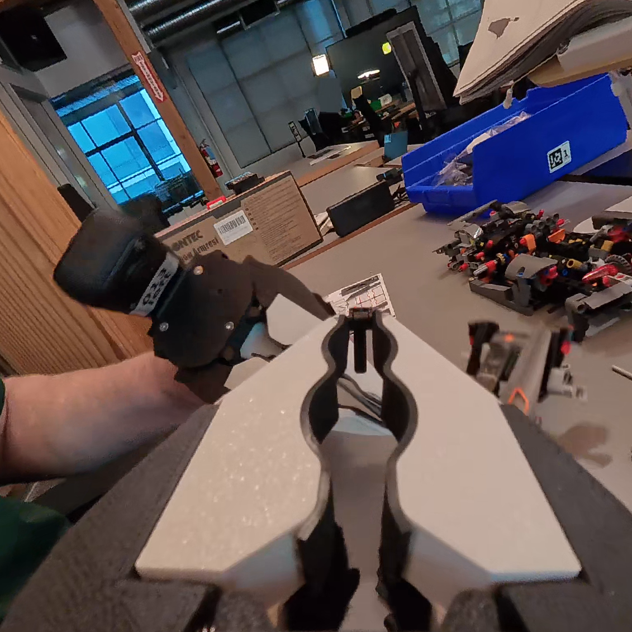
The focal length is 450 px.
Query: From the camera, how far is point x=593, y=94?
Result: 625 millimetres.
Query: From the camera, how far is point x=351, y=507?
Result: 283 millimetres.
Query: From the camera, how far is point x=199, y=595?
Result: 59 millimetres.
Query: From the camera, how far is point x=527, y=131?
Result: 610 millimetres.
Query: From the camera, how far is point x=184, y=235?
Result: 830 millimetres.
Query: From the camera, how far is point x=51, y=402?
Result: 417 millimetres.
